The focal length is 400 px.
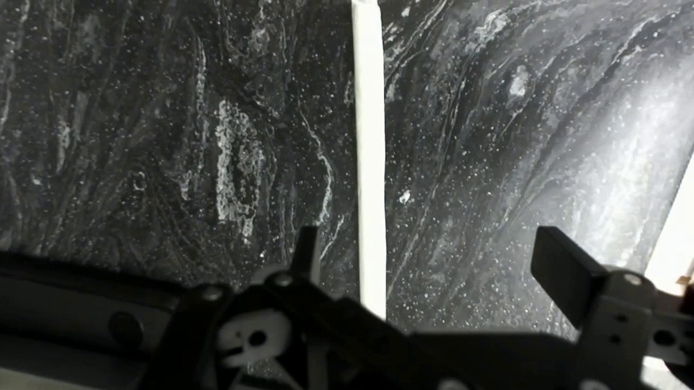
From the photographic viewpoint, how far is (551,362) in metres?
0.086

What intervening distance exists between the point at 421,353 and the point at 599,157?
221 millimetres

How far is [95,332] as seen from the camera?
0.320m

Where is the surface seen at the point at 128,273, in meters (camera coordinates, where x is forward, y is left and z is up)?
(0.326, 0.181, -0.063)

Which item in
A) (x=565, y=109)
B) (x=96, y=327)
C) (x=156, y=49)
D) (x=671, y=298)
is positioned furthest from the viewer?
(x=96, y=327)

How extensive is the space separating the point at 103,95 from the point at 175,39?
7.2 cm

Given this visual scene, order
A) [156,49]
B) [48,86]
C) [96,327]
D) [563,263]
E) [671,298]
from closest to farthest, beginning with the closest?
[671,298]
[563,263]
[156,49]
[48,86]
[96,327]

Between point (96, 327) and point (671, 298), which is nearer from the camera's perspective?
point (671, 298)

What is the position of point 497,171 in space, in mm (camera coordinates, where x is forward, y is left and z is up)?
(255, -94, 15)

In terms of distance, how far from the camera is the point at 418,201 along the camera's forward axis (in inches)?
10.57

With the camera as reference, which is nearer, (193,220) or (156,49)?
(156,49)

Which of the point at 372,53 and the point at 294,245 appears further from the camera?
the point at 294,245

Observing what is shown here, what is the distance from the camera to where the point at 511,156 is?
0.822 ft

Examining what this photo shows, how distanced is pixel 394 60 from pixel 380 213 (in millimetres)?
99

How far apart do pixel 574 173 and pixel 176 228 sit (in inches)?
11.11

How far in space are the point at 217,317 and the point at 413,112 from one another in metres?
0.191

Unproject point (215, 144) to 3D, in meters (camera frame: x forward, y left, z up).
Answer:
(0.283, 0.096, 0.036)

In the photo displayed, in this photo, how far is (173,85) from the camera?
0.277 m

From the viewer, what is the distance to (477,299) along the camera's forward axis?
28.1cm

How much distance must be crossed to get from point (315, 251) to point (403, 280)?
0.163 meters

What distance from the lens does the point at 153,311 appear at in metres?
0.309

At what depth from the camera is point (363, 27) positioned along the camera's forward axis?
244 mm

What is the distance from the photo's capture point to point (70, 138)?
303 mm
